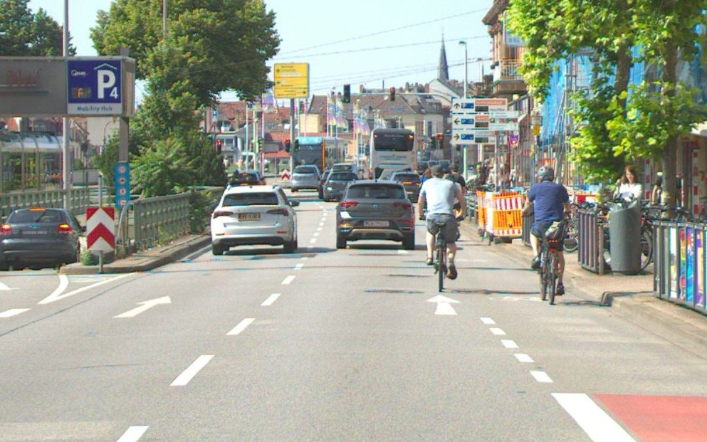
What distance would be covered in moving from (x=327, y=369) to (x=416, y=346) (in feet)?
10.4

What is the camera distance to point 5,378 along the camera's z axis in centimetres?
2052

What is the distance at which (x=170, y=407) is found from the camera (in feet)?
56.8

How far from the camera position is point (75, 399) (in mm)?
18050

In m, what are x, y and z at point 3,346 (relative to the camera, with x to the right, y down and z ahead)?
(-3.54, 1.26, 24.79)

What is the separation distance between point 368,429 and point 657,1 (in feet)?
83.7

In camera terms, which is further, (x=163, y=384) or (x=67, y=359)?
(x=67, y=359)

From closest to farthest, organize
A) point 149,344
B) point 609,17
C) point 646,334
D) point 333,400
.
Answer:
point 333,400 < point 149,344 < point 646,334 < point 609,17

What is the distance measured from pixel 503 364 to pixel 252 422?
18.1 feet

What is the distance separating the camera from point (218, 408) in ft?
56.1

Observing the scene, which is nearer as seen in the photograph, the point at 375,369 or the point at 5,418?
the point at 5,418

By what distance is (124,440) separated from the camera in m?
15.3

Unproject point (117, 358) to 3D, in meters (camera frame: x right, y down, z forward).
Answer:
(-2.15, 1.24, 22.20)

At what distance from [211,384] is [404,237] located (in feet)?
114

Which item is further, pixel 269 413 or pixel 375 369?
pixel 375 369

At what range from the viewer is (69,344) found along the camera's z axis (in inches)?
975

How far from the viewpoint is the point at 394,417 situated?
16360 mm

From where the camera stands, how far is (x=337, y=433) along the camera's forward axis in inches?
603

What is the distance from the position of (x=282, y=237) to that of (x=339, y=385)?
3251cm

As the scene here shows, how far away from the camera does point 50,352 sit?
77.2 ft

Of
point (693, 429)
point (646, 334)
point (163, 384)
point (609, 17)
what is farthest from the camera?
point (609, 17)

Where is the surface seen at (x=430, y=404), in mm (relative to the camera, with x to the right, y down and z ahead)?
(546, 1295, 17335)

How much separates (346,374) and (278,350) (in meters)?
3.09
